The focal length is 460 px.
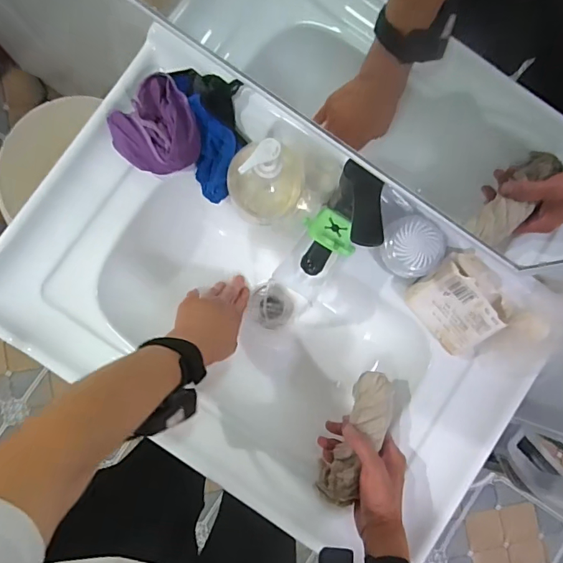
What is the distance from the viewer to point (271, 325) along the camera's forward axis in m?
0.652

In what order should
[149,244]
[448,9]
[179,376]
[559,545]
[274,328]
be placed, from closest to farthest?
[179,376] → [448,9] → [149,244] → [274,328] → [559,545]

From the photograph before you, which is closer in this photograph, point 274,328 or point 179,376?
point 179,376

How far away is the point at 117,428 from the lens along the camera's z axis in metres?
0.332

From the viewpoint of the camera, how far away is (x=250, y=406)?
0.592m

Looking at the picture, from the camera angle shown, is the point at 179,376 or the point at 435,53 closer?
the point at 179,376

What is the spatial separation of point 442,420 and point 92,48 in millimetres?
1025

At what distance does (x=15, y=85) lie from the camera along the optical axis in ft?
4.279

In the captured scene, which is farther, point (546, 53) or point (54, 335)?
point (546, 53)

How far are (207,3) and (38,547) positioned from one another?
58.2 cm

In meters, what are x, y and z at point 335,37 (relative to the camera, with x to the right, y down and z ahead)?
(0.068, -0.307, 0.586)

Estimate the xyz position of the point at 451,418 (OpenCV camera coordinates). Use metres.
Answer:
(0.202, 0.163, 0.549)

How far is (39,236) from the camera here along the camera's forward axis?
0.525 meters

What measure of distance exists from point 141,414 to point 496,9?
2.502 ft

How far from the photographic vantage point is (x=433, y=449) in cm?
54.4

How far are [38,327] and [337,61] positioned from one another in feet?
1.638

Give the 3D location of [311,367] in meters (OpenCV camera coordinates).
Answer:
(0.041, 0.119, 0.632)

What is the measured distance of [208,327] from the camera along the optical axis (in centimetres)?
53.0

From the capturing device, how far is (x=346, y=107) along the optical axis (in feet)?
1.917

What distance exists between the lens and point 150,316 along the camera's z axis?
1.983 feet

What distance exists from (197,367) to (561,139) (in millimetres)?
531

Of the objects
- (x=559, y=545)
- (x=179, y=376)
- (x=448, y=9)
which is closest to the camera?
(x=179, y=376)
